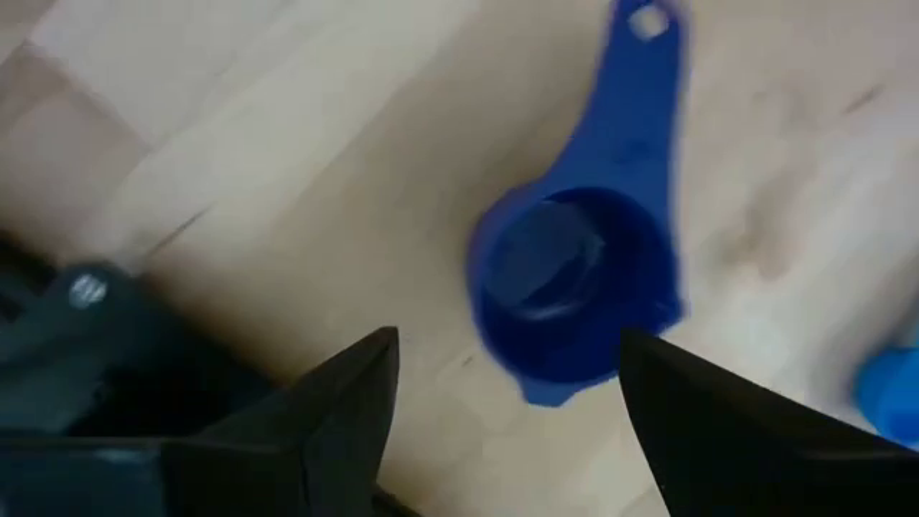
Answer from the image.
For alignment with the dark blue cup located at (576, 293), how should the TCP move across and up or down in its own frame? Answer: right by 37mm / down by 23mm
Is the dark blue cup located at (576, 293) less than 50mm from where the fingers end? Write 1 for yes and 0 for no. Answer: 0
